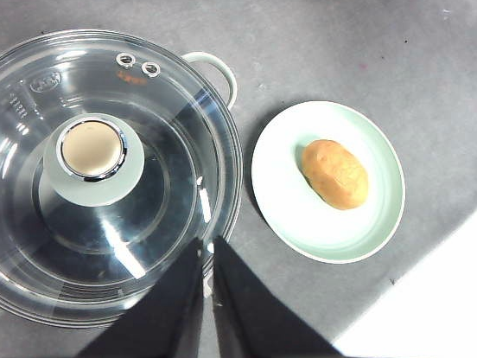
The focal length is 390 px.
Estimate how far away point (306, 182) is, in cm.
50.0
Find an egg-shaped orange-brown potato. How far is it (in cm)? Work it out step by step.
Location: (337, 175)
Edge pixels: (307, 146), (363, 201)
Size in the image = √((363 − 307)² + (201 − 146)²) = 78 px
Actual size ≈ 9.0 cm
Depth = focal length × actual size ÷ size in the image = 390 × 9.0 ÷ 78 = 45.0 cm
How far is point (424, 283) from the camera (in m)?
0.501
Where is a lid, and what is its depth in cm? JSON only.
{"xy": [85, 153], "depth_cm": 26.5}
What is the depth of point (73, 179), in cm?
27.8
